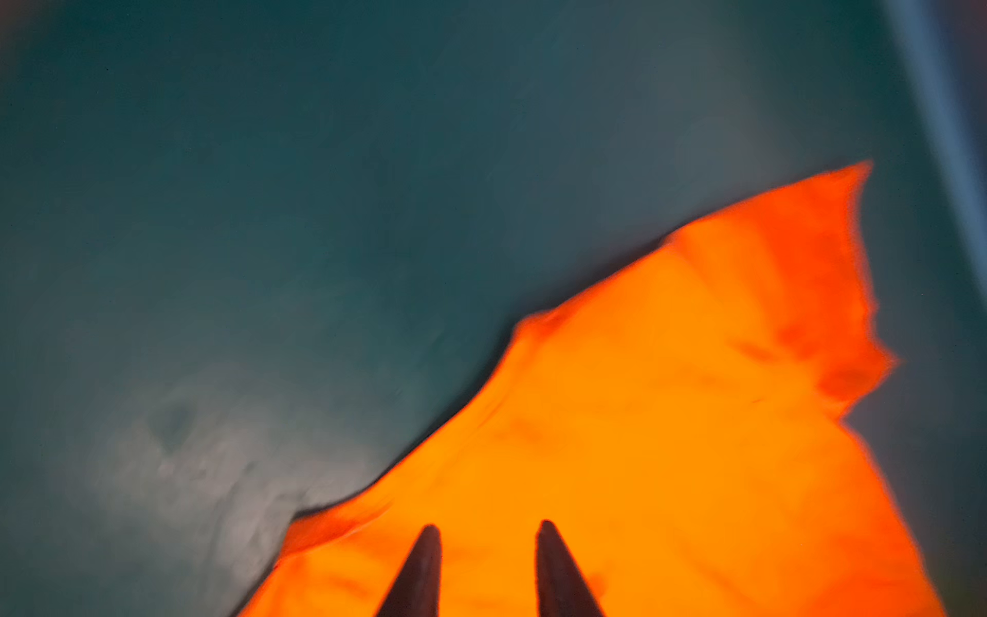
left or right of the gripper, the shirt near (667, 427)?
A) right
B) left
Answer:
A
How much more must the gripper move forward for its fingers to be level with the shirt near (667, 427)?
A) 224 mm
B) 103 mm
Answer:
B
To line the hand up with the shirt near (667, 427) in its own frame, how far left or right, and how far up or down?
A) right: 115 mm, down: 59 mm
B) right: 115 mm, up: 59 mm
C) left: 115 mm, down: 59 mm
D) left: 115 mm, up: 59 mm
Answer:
A
